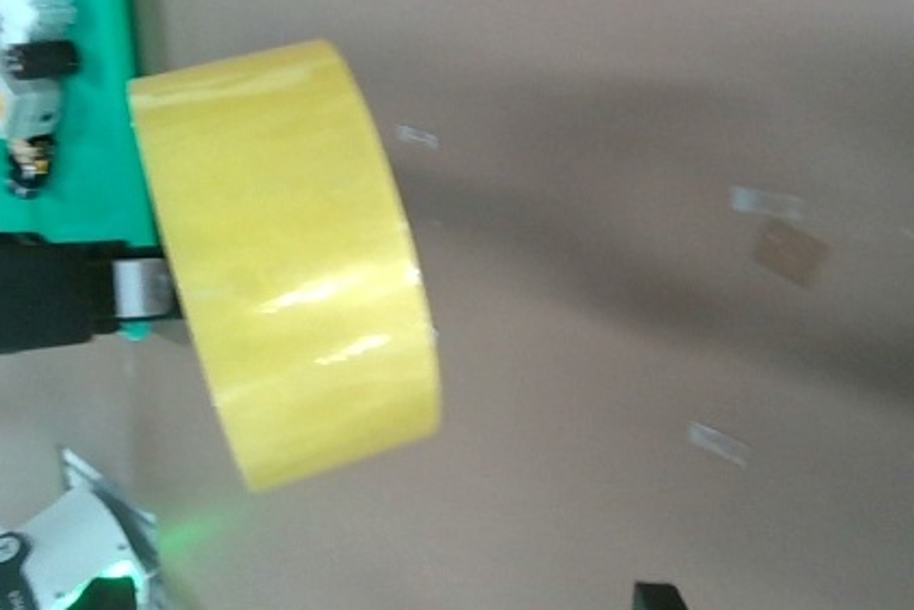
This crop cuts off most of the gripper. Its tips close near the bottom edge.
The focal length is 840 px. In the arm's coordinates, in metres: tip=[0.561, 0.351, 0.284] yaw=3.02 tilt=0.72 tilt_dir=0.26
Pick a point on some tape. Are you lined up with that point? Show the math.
Tape: at (292, 259)
Where the gripper would land if lowered straight down: (824, 241)
Error right in the image ≈ -0.067 m
Error up in the image ≈ 0.046 m, ignoring height (the point only appears below the landing spot because of the viewpoint)
Image right, in the arm's axes = (cos(yaw), sin(yaw)) = (cos(3.02), sin(3.02)) = (-0.993, 0.121)
Image up, in the arm's axes = (-sin(yaw), cos(yaw)) = (-0.121, -0.993)
Move = error right · image right + error up · image up = -0.067 · (-0.993, 0.121) + 0.046 · (-0.121, -0.993) = (0.061, -0.054) m
New position = tip + move = (0.561, 0.351) + (0.061, -0.054) = (0.622, 0.297) m
Length of the move = √(0.061² + (-0.054)²) = 0.081 m
Lined up (within 0.02 m)? 0.081 ≥ 0.02, so no
